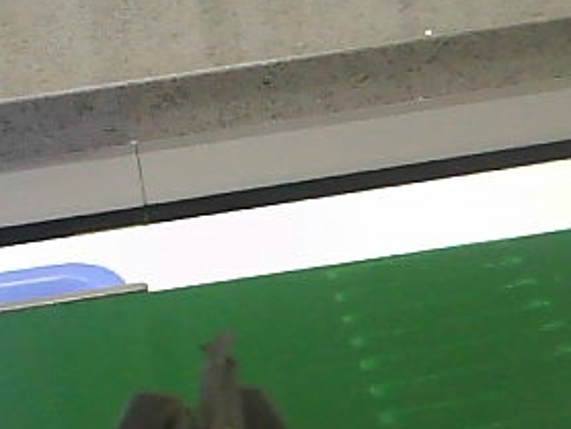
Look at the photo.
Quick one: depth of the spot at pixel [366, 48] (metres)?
About 0.590 m.

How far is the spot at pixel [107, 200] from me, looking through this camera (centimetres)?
About 61.5 cm.

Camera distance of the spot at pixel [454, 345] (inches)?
About 15.4 in.

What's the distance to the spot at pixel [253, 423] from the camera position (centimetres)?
About 10.3 cm.

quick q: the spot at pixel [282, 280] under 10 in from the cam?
Nope.

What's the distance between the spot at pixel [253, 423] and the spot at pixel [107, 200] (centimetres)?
About 52.3 cm.

